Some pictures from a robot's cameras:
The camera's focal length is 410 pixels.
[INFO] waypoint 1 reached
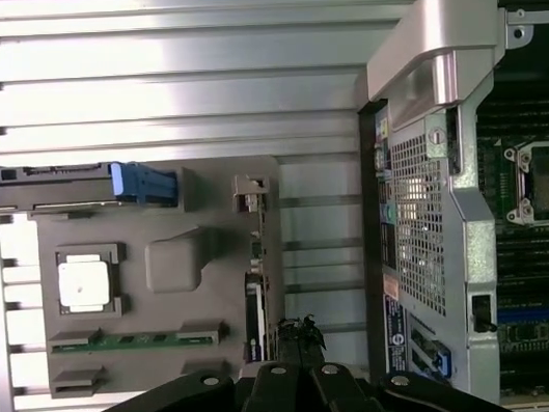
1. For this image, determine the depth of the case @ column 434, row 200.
About 24.5 cm
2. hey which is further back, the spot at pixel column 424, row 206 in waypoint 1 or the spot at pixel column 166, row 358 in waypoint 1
The spot at pixel column 166, row 358 in waypoint 1
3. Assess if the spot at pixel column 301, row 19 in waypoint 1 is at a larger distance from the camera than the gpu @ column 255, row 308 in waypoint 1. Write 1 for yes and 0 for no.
1
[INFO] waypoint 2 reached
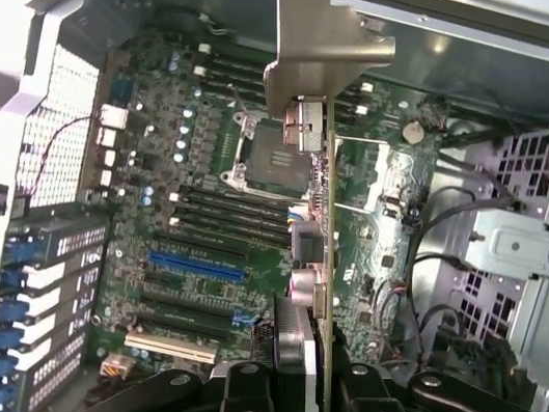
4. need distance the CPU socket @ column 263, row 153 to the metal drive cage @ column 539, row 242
About 23.6 cm
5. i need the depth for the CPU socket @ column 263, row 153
About 37.9 cm
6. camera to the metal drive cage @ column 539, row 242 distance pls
About 30.5 cm
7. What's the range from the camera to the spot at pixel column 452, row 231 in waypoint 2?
About 39.6 cm
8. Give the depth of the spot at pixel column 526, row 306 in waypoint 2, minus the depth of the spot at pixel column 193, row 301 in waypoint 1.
-5.8 cm
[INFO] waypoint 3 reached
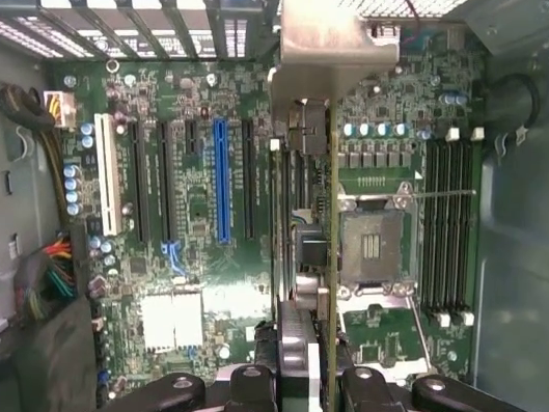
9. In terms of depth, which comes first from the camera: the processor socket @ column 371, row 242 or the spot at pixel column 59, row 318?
The spot at pixel column 59, row 318
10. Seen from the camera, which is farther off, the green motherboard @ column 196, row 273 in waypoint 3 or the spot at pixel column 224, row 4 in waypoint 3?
The green motherboard @ column 196, row 273 in waypoint 3
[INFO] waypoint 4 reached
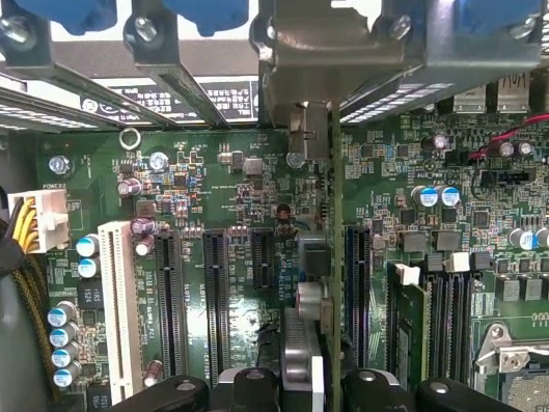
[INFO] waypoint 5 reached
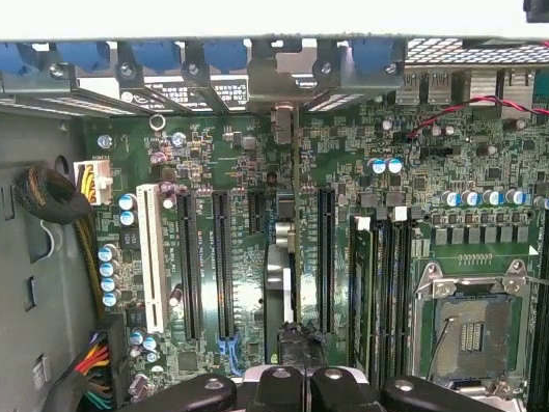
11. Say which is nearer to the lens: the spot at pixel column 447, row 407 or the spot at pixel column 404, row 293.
The spot at pixel column 447, row 407
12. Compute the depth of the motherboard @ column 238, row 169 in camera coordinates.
About 23.9 cm
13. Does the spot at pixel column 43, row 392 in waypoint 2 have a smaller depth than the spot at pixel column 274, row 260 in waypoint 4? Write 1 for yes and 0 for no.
0
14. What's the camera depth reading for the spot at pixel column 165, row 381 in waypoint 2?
About 9.8 cm
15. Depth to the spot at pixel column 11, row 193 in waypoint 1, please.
About 21.8 cm
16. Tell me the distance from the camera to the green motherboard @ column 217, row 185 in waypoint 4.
About 17.6 cm
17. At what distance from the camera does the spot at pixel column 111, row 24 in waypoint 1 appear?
About 37.2 cm
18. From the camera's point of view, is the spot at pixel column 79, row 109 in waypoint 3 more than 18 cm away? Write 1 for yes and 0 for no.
1
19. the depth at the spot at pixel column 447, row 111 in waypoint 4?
About 16.7 cm
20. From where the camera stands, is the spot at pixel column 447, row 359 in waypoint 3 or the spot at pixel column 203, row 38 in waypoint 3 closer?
The spot at pixel column 203, row 38 in waypoint 3
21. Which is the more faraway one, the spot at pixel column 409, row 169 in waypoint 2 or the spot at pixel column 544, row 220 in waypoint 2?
The spot at pixel column 409, row 169 in waypoint 2
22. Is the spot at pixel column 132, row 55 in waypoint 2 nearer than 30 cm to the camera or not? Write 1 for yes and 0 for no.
0
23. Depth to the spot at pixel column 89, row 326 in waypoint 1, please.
About 36.5 cm
